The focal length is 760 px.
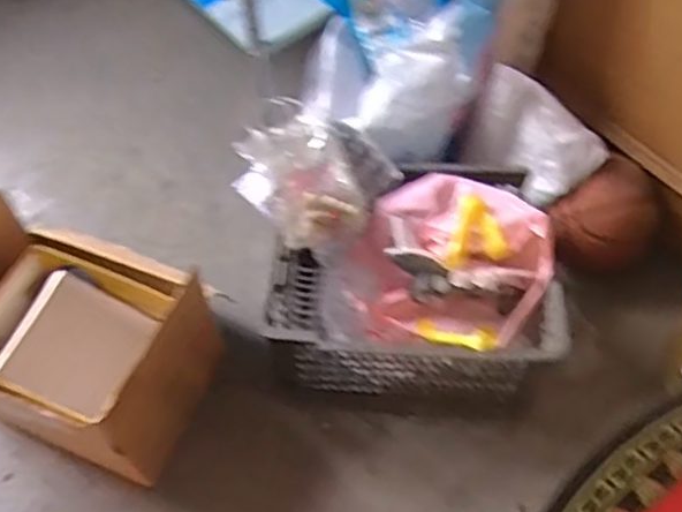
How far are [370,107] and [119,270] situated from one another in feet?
1.811

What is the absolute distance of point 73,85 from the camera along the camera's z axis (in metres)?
1.937

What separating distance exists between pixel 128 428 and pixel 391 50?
819mm

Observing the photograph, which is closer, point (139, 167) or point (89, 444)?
point (89, 444)

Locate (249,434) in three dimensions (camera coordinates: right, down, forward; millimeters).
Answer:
(-162, 316, 1354)

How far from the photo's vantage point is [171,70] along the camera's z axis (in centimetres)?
188.6

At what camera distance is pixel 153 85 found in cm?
189.1

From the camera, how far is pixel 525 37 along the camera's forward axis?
4.485 feet

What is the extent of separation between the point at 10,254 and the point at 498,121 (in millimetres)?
874

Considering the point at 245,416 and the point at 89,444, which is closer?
the point at 89,444

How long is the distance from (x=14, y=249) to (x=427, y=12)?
33.48 inches

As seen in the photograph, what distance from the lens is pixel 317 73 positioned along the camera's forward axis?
4.853ft

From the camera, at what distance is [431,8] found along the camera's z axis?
1407mm

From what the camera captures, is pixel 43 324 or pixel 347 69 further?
pixel 347 69

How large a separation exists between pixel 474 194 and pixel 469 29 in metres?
0.291

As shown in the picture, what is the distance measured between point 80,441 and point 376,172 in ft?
2.088

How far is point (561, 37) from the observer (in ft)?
4.559

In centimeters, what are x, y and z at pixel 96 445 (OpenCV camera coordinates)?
(-35.0, 27.1, 109.6)

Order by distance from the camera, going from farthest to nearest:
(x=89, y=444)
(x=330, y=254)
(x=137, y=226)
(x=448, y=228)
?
(x=137, y=226)
(x=330, y=254)
(x=448, y=228)
(x=89, y=444)

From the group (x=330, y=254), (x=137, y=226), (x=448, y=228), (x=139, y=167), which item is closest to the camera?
(x=448, y=228)

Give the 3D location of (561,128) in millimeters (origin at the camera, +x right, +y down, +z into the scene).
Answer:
(390, -225, 1323)

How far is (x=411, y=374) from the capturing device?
1245 mm

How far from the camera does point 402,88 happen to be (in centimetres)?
137.8
